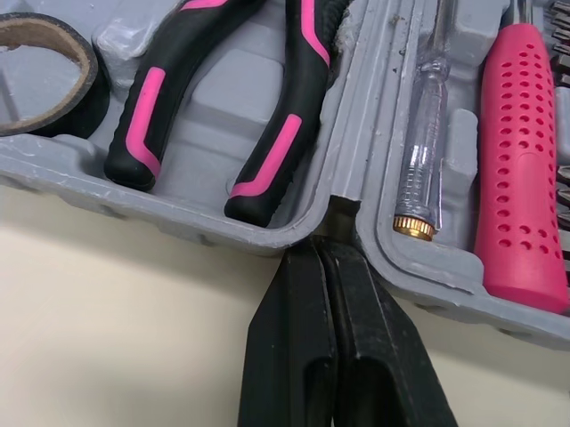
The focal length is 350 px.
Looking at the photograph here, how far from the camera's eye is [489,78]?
0.398 ft

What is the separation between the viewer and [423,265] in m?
0.08

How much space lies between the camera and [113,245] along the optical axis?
0.322ft

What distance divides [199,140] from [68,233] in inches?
1.80

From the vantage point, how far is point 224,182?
0.339ft

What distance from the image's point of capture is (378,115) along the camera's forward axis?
0.10 metres

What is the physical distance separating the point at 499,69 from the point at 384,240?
85mm

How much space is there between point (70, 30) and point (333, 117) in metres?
0.08

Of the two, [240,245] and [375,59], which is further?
[375,59]

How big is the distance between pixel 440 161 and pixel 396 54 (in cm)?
3.7

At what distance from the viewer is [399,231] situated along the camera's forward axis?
8.9 cm

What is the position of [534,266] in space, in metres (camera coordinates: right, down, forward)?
(0.061, 0.013, 0.086)

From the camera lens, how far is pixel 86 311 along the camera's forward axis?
0.302 ft

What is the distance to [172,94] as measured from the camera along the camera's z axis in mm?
97

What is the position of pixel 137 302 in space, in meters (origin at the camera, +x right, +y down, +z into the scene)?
(-0.040, 0.024, 0.094)

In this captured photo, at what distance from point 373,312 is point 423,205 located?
44mm

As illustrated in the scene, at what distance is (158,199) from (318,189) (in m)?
0.04

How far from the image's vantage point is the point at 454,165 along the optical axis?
0.337ft

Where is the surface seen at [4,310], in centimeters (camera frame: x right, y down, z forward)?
(-7.3, 2.5, 8.9)

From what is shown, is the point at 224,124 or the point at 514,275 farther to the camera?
the point at 224,124

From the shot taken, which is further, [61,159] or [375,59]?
[375,59]
